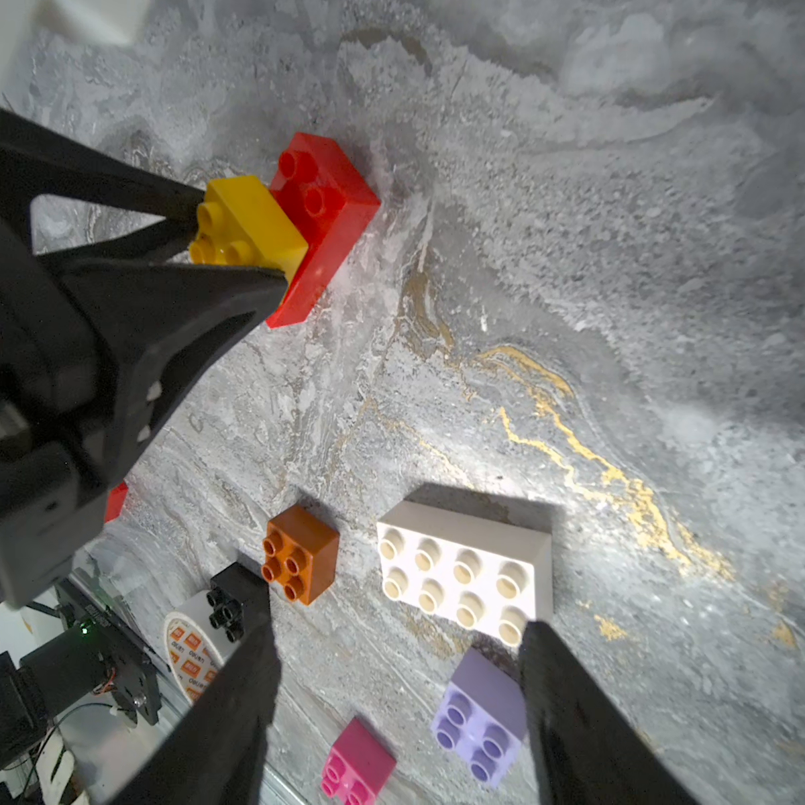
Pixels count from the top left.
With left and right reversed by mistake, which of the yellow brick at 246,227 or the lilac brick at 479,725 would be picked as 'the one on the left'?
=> the lilac brick
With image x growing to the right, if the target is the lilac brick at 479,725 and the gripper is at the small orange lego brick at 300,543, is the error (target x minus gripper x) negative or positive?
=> positive
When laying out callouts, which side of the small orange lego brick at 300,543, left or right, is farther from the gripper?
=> left
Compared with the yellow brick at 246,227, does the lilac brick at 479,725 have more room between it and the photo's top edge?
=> yes
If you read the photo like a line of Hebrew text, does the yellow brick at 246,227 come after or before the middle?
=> after
